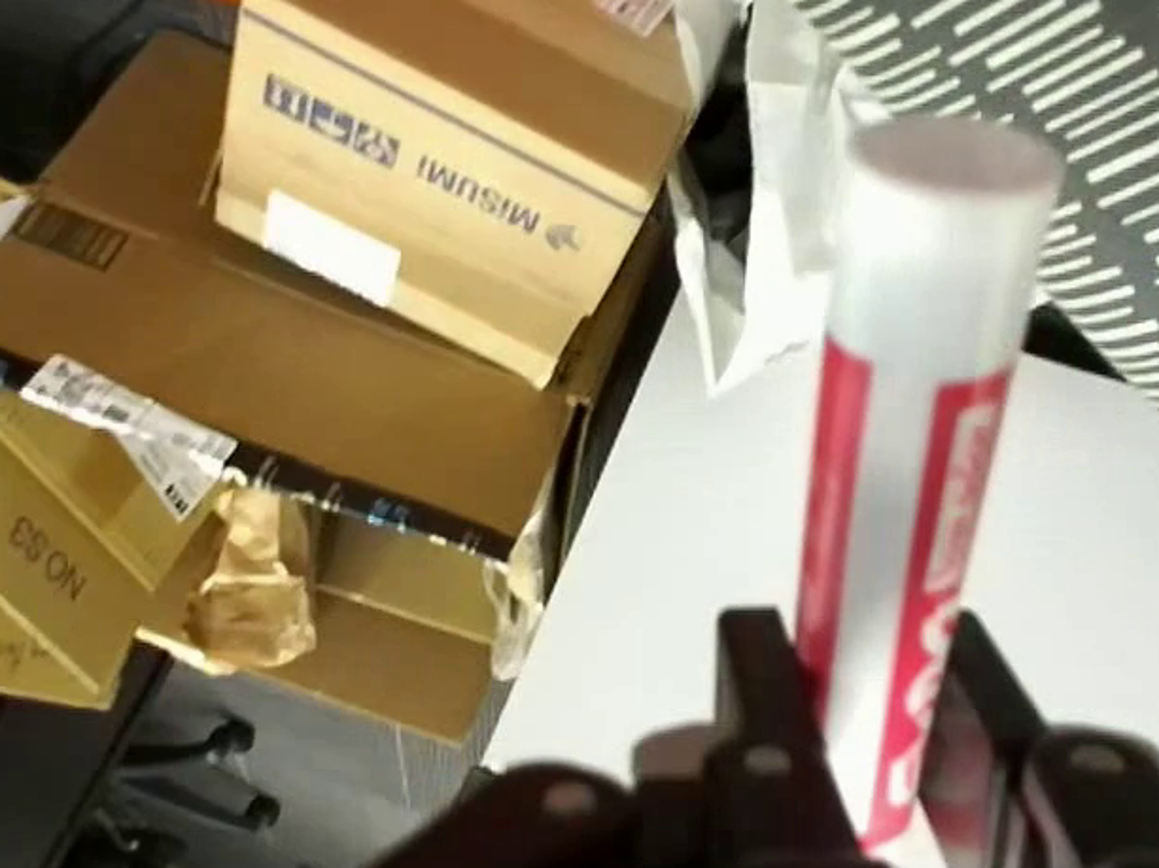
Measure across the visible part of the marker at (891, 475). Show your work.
Actual size ≈ 1.6 cm
Opposite edges: (811, 456), (984, 497)
Size in pixels = √((984 - 811)² + (497 - 456)²) = 178 px
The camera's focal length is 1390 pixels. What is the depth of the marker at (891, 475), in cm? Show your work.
Depth = focal length × actual size / size in pixels = 1390 × 1.6 / 178 = 12.5 cm
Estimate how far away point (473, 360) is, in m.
1.092
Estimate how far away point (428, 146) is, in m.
0.915
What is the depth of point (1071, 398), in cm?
112.0
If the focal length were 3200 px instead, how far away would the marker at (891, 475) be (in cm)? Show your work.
Depth = focal length × actual size / size in pixels = 3200 × 1.6 / 178 = 28.8 cm
